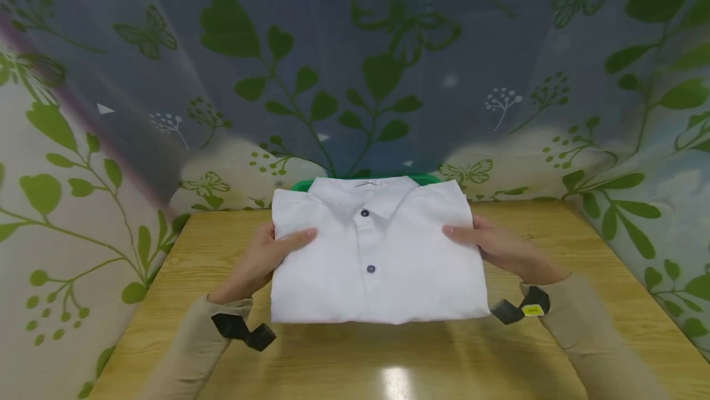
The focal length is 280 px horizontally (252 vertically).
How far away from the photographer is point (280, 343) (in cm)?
48.5

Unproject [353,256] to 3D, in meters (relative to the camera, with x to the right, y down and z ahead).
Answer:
(-0.002, 0.088, 0.395)

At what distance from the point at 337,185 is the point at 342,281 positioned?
0.17 metres

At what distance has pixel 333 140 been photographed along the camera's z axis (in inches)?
22.46

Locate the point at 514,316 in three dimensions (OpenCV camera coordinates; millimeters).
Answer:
(199, 160, 347)

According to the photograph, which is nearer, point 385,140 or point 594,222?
point 385,140

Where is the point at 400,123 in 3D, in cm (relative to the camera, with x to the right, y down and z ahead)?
(8.8, -16.4, 54.0)

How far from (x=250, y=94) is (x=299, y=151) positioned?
0.517 feet

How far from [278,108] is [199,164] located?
0.26 metres

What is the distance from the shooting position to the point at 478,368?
1.506 feet

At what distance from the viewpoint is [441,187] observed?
414mm

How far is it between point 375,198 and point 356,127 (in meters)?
0.20

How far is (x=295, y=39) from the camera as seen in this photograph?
41.5cm

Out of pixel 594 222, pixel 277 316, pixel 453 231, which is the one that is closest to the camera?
pixel 277 316

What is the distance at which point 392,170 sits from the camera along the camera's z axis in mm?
650

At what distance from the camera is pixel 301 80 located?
0.46m

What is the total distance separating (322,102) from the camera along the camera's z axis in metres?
0.49

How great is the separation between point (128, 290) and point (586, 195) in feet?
3.33

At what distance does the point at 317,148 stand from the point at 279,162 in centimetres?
9.2

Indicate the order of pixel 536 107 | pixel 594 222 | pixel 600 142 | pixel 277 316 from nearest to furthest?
pixel 277 316 → pixel 536 107 → pixel 600 142 → pixel 594 222

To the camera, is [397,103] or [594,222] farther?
[594,222]

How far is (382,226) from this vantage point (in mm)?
401

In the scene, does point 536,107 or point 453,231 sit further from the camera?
point 536,107
